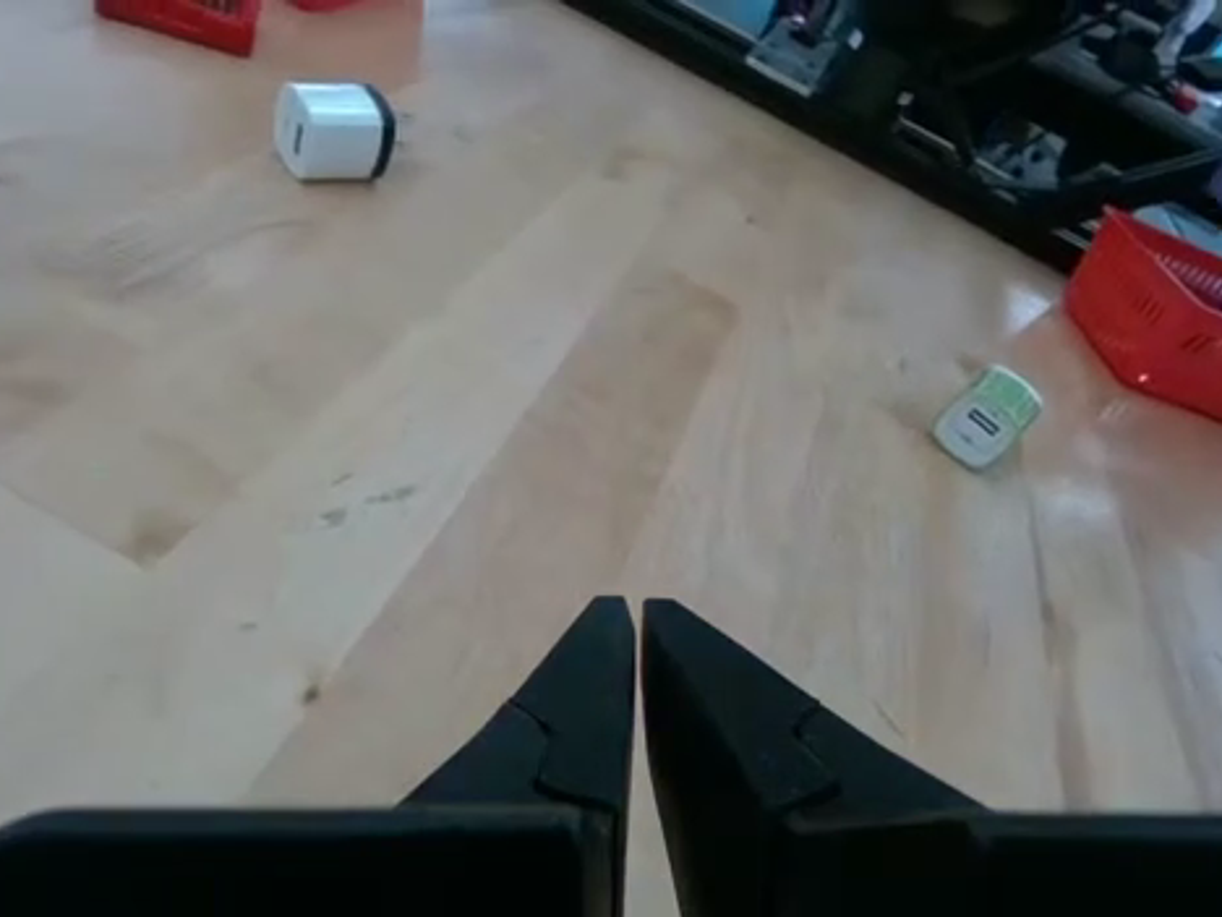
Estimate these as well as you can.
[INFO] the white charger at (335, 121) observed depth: 12 in
